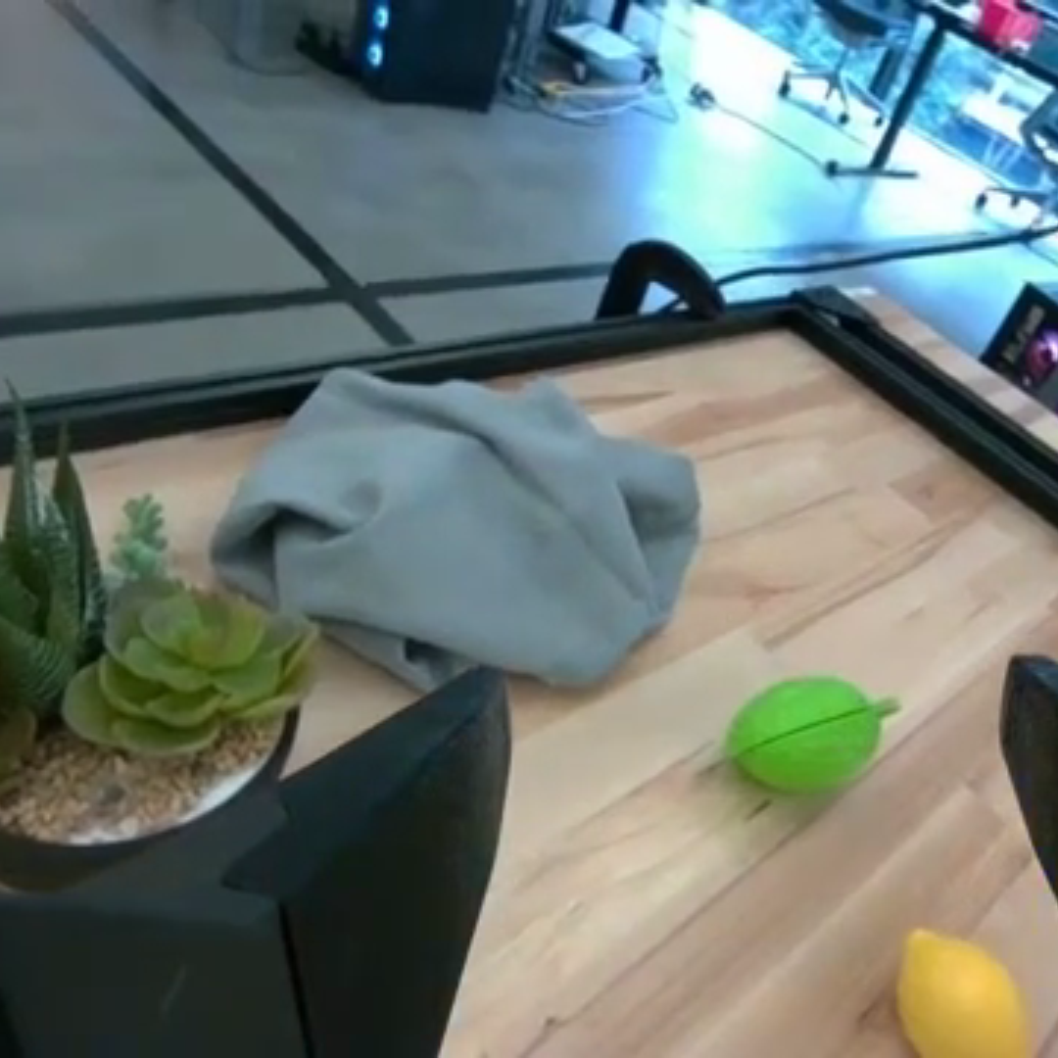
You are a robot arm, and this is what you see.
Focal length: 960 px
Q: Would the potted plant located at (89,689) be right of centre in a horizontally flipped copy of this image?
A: yes
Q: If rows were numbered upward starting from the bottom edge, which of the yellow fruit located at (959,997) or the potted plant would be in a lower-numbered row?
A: the yellow fruit
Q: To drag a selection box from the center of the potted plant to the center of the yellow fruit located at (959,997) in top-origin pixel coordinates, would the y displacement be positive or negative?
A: positive
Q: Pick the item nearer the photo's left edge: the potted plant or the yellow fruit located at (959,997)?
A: the potted plant
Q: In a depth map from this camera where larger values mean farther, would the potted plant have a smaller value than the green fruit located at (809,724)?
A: yes
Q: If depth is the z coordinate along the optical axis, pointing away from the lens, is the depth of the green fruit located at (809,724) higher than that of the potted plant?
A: yes
